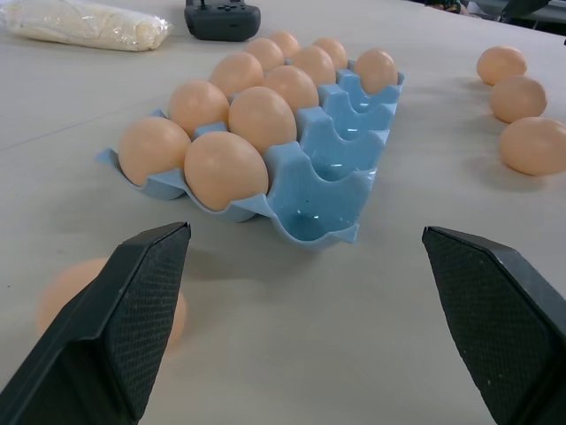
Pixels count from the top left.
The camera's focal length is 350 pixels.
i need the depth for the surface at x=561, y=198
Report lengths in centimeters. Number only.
22.1
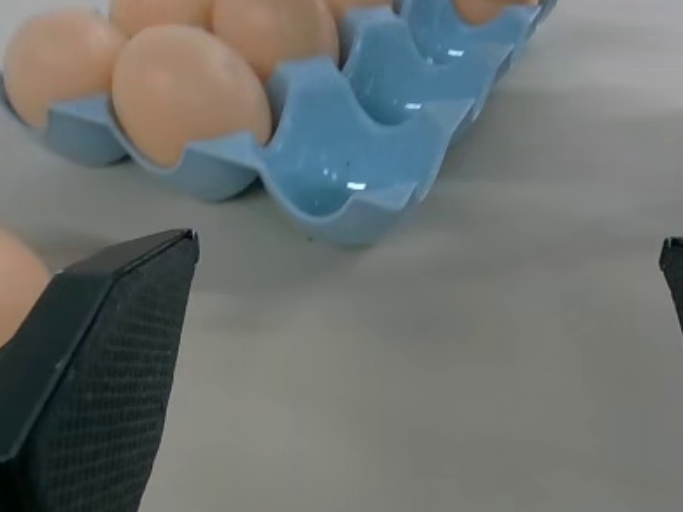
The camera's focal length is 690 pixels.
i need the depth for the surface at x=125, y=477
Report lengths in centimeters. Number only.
7.7
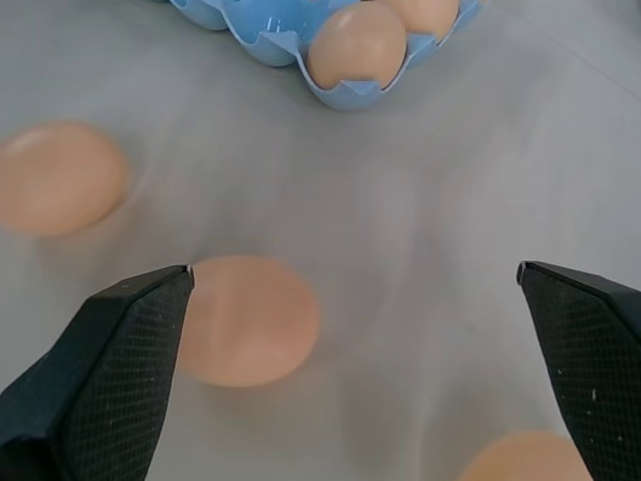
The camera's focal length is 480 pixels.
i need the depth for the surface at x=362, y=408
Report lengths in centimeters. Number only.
15.4
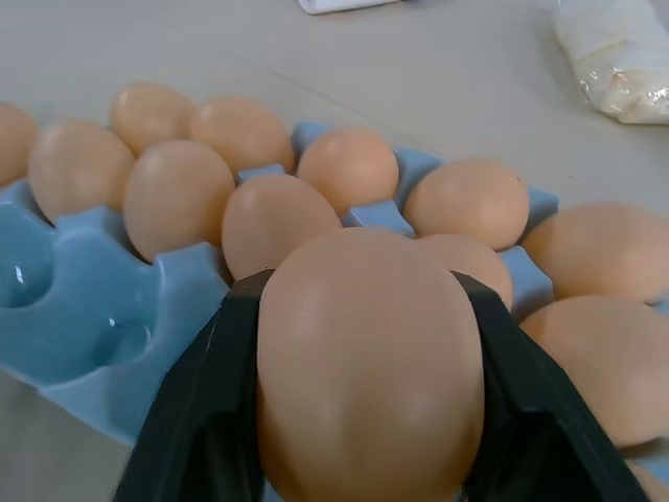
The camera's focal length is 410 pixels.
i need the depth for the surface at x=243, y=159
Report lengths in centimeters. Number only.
16.3
